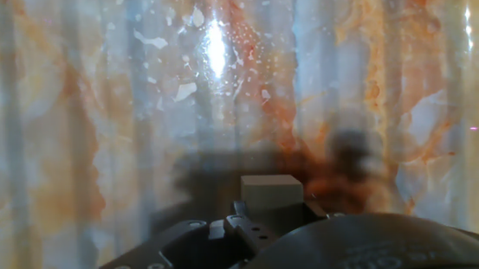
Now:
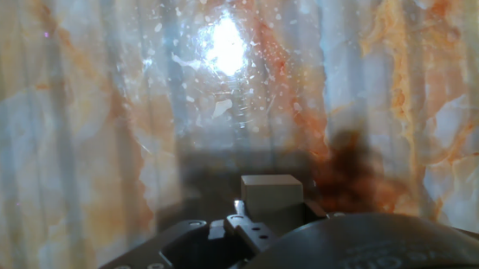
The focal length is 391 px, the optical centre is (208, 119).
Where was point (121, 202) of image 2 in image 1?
[72, 188]
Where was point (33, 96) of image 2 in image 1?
out of view
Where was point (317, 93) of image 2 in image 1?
[287, 81]
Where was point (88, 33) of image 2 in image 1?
[44, 2]
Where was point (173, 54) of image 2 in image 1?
[135, 31]
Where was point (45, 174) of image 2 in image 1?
out of view
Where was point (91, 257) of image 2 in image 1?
[36, 245]
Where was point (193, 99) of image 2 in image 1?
[155, 81]
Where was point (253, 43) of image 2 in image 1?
[222, 23]
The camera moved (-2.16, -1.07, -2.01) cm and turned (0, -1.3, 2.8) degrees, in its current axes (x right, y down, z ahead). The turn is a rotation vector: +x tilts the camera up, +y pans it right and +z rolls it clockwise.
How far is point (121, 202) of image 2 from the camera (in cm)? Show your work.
Same point in image 1: (72, 188)
Lens distortion: small
With the camera's turn undone = (72, 188) rotated by (0, 1.3, -2.8) degrees = (85, 194)
Parallax in x = 85 - 121 = -36 px
Pixels from centre = 85 - 208 = -123 px
Depth = (focal length · move right - pixels from centre · move ahead) / parallax = (391 · (-2.16) - (-123) · (-2.01)) / (-36) = (-844.56 - 247.23) / (-36) = -1091.79 / (-36) = 30.3 cm
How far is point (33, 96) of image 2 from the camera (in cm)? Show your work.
Same point in image 1: out of view, so can't triangulate
Depth ≈ 29.9 cm
